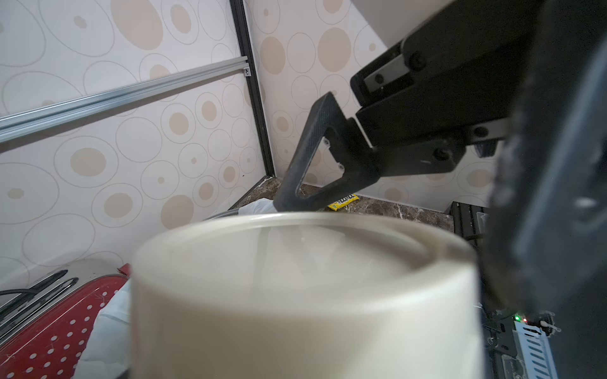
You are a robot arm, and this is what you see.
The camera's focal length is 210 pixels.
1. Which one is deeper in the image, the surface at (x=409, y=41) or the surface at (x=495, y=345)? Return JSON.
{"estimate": "surface at (x=495, y=345)"}
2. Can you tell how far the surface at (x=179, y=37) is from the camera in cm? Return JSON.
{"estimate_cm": 56.6}
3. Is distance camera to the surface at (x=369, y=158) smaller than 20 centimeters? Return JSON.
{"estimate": true}
